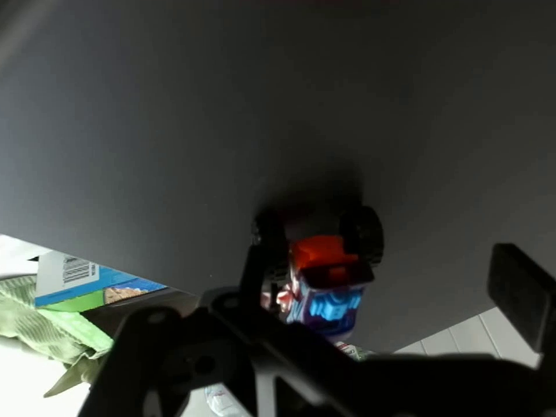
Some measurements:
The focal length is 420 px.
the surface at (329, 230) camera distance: 7.8 in
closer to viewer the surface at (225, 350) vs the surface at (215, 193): the surface at (225, 350)
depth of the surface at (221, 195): 6.5 in
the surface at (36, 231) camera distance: 6.5 in
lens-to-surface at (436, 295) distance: 11.1 in
